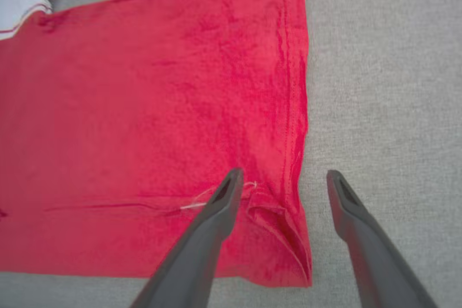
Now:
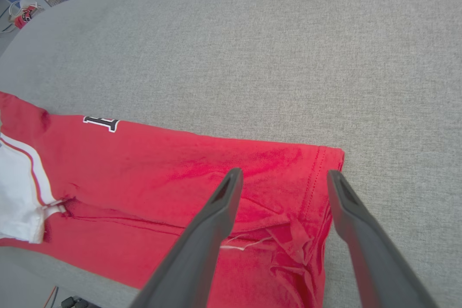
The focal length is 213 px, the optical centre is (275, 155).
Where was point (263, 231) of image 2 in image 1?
hidden
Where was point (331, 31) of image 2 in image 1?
out of view
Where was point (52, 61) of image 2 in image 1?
out of view
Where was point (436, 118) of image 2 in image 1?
[389, 41]
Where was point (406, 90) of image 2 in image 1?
[358, 19]
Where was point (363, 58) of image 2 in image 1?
out of view
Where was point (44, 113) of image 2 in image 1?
out of view
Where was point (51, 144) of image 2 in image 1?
out of view
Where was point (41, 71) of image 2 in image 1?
out of view
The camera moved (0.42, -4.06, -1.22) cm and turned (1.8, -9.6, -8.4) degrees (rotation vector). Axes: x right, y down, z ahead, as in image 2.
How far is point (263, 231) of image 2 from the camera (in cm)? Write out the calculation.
In image 1: hidden, so can't triangulate
Estimated depth ≈ 16.3 cm
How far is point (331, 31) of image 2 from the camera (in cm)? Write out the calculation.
In image 1: out of view, so can't triangulate
Estimated depth ≈ 20.7 cm
